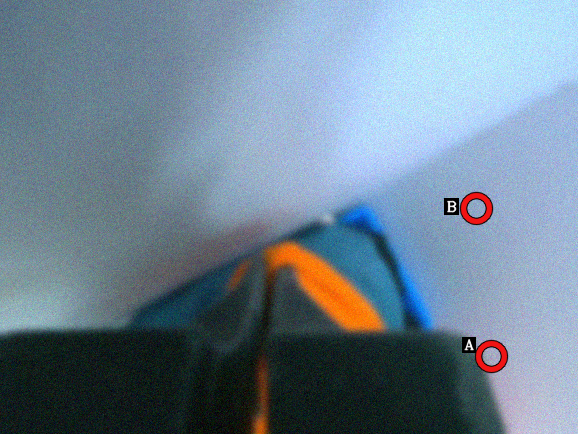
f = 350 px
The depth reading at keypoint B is 39 cm.
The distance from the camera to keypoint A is 45 cm.
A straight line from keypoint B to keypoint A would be 20 cm long.
